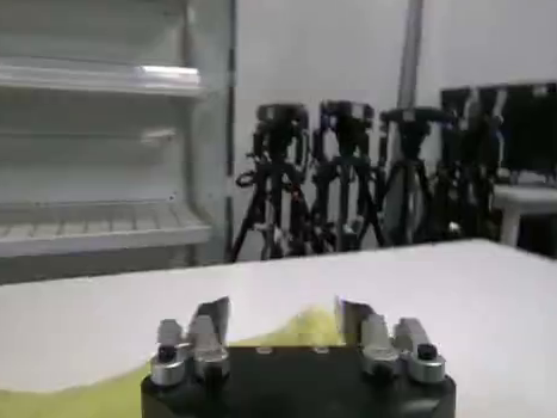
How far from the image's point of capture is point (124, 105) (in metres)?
1.217

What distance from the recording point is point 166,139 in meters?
1.281

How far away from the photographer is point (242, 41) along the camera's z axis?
1.504 metres

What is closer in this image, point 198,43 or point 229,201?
point 229,201

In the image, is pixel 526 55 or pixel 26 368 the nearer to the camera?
pixel 26 368

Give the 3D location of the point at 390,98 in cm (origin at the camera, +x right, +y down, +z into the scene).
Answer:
(52.4, -51.7, 187.7)

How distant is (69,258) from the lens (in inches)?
46.15

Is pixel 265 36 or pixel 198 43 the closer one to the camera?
pixel 198 43

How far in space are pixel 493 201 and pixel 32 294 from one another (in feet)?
5.084

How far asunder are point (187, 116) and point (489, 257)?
0.937 metres

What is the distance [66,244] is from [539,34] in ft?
8.077

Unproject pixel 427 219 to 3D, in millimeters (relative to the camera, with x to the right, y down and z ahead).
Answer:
(525, 36, 1413)

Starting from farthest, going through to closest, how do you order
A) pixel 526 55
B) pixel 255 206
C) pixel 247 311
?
pixel 526 55, pixel 255 206, pixel 247 311

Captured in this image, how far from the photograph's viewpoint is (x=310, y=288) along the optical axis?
0.486 m

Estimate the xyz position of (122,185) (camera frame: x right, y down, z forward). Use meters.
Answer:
(-0.505, -0.075, 1.249)

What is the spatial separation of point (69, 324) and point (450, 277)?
47.6 centimetres

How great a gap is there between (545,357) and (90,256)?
3.845ft

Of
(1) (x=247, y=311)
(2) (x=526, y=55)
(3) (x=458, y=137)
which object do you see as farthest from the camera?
(2) (x=526, y=55)

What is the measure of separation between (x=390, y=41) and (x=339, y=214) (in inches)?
38.40

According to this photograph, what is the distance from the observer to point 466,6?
1.939m

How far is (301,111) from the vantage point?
1.080m

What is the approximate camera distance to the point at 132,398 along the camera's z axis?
0.261 meters

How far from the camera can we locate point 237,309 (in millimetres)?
420
